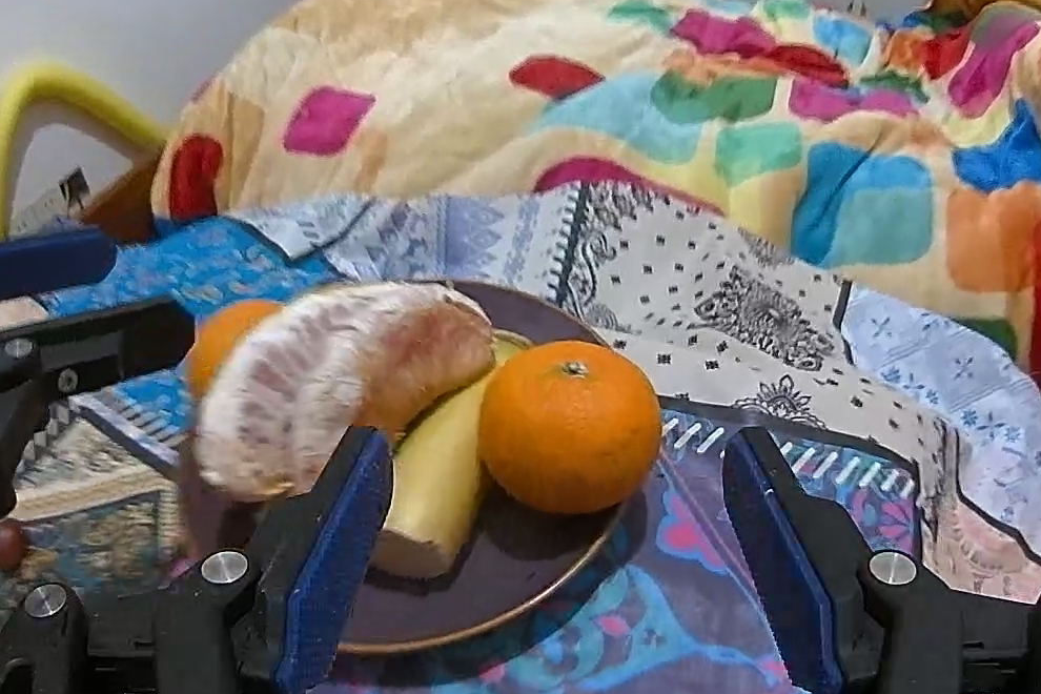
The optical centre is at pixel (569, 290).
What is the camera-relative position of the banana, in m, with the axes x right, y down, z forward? (-0.037, 0.062, 0.220)
